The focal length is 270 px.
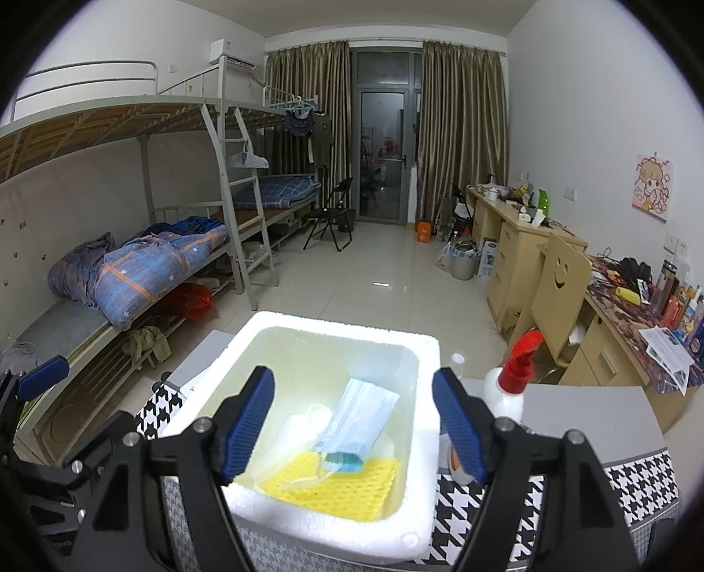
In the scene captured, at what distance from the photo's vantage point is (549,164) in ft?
5.583

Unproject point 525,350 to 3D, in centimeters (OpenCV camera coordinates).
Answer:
(12.1, 3.5, 15.9)

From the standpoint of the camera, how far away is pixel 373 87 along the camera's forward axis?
111.06 inches

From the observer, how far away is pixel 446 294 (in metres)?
2.114

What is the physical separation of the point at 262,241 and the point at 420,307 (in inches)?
65.14

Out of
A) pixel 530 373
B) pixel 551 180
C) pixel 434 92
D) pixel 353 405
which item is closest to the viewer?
pixel 530 373

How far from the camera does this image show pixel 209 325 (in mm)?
1691

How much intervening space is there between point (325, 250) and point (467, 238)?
1475 millimetres

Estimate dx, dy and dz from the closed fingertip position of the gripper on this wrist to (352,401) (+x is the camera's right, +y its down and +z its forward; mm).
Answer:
(-1, 52, 96)

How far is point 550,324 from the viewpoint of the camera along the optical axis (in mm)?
901

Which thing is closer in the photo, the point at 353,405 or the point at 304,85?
the point at 353,405

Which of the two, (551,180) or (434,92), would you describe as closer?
(551,180)

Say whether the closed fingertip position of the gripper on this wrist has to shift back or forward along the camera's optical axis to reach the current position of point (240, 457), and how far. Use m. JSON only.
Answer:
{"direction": "back", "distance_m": 0.057}

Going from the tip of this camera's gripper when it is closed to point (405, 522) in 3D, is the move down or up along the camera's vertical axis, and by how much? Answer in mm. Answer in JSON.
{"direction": "down", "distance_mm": 74}

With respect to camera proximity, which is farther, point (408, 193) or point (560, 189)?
point (408, 193)

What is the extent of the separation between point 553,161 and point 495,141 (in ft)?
4.375

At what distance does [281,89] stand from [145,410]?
13.602 ft

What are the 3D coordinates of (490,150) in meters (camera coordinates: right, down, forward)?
(1.771, -1.912, 2.738)

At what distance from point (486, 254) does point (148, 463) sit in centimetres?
253.4

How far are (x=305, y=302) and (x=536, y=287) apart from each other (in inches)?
60.49

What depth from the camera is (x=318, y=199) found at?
3558mm

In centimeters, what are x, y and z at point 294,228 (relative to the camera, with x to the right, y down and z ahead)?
(-68.5, -84.9, 308.2)

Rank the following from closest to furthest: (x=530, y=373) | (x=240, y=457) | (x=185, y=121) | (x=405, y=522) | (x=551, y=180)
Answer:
(x=240, y=457) < (x=405, y=522) < (x=530, y=373) < (x=185, y=121) < (x=551, y=180)

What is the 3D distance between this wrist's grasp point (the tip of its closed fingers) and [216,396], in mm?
115

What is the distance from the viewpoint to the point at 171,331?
4.693 ft

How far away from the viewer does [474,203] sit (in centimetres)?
270.4

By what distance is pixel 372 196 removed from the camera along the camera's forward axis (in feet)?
12.016
